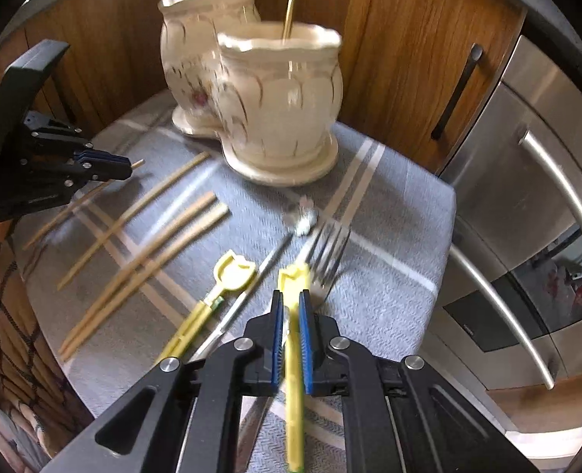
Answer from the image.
| pixel (211,380) observed depth | 0.060 meters |
| true distance pixel (162,317) to pixel (473,324) | 0.561 meters |
| real distance pixel (208,51) to pixel (211,380) | 0.192 meters |
| closer to viewer pixel (208,51) vs pixel (440,311) | pixel (208,51) |
